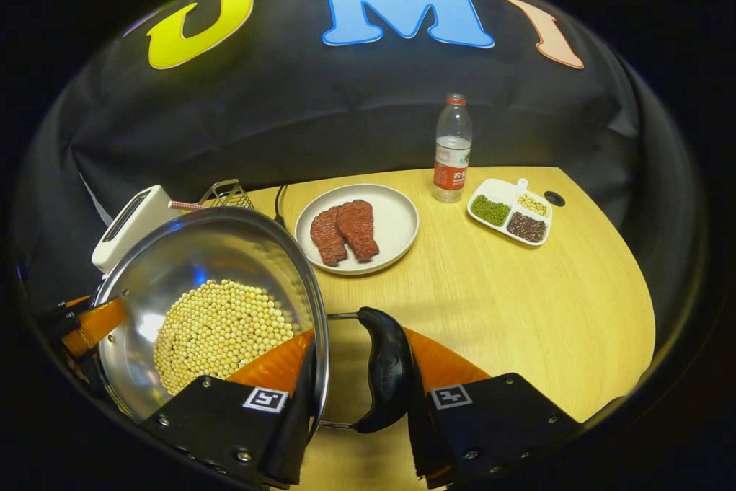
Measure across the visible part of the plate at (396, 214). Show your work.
True span ≈ 20.8 cm
Opposite edges: (295, 229), (417, 229)
Span in the image = 417 - 295 = 122 px
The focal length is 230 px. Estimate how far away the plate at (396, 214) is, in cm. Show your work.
Distance from the camera = focal length * true span / span in the image = 230 * 20.8 / 122 = 39.2 cm
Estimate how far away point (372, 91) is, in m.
0.37
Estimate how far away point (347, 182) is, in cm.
51.9
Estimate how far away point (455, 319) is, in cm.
26.4
